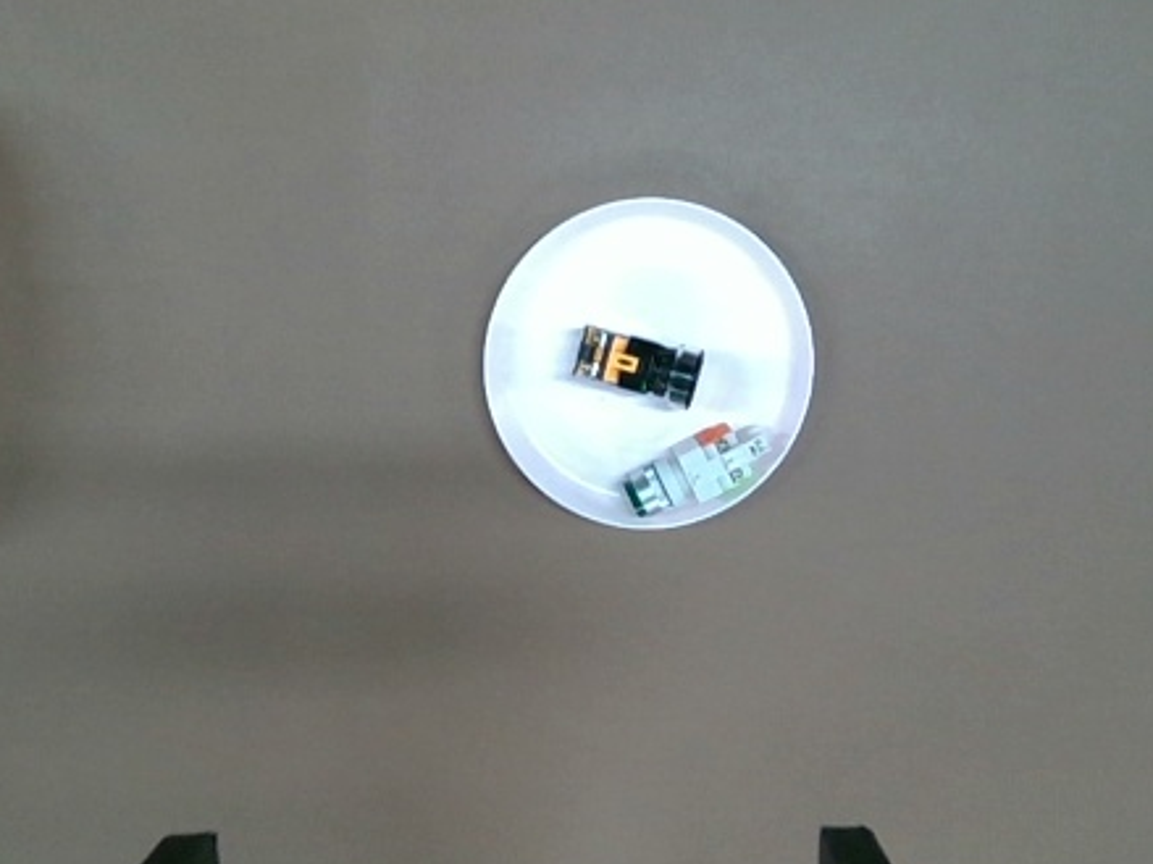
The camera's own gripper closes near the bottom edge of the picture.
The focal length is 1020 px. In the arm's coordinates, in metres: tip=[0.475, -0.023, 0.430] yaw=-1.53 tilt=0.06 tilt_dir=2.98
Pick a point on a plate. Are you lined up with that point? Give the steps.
Plate: pixel (665, 271)
Spot straight below the gripper: (568, 454)
Gap right in the image ≈ 0.056 m
Gap up in the image ≈ 0.103 m
Image right, in the arm's axes = (cos(yaw), sin(yaw)) = (cos(-1.53), sin(-1.53)) = (0.041, -0.999)
Image up, in the arm's axes = (-sin(yaw), cos(yaw)) = (0.999, 0.041)
Move = gap right · image right + gap up · image up = 0.056 · (0.041, -0.999) + 0.103 · (0.999, 0.041) = (0.105, -0.052) m
Target = tip + move = (0.475, -0.023) + (0.105, -0.052) = (0.580, -0.075) m
Length of the move = √(0.105² + (-0.052)²) = 0.117 m
Lined up (within 0.02 m)? 0.117 ≥ 0.02, so no
